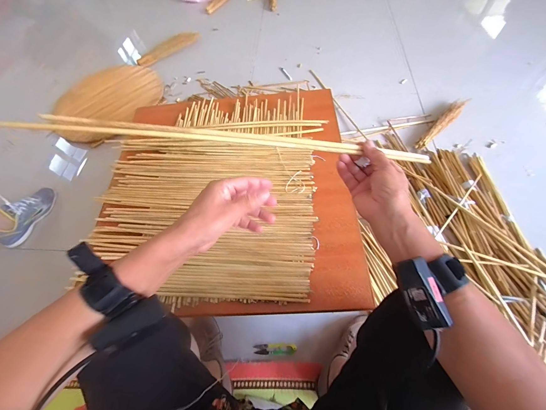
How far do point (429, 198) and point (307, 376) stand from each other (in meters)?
0.712

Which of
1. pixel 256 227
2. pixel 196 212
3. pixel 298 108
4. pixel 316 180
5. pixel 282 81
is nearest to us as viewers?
pixel 196 212

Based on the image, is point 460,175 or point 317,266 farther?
point 460,175

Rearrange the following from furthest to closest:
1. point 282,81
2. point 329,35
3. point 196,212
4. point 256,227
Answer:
point 329,35 → point 282,81 → point 256,227 → point 196,212

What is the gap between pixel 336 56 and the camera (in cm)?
131.8

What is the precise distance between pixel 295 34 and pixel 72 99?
1.335 m

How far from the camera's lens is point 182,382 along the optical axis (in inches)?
16.19

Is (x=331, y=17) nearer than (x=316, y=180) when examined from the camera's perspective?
No

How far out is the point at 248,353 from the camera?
2.255 ft

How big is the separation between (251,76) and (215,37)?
46.8 cm

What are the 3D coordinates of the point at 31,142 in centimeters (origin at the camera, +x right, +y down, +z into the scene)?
(-122.1, -31.5, 120.5)

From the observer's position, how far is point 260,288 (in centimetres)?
52.9

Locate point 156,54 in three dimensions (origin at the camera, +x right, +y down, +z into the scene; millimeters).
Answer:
(-711, -917, 1452)

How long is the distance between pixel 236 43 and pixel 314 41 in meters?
0.466

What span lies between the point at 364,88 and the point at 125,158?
111.7 centimetres

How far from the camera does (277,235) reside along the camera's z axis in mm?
583

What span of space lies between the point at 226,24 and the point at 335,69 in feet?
2.815

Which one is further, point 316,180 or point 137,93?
point 137,93

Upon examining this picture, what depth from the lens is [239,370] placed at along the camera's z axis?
667 millimetres

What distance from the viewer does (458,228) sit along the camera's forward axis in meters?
0.802

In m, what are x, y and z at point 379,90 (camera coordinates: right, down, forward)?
(0.526, -0.566, 1.177)

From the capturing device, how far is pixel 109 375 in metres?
0.358

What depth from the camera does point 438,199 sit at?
0.852 meters
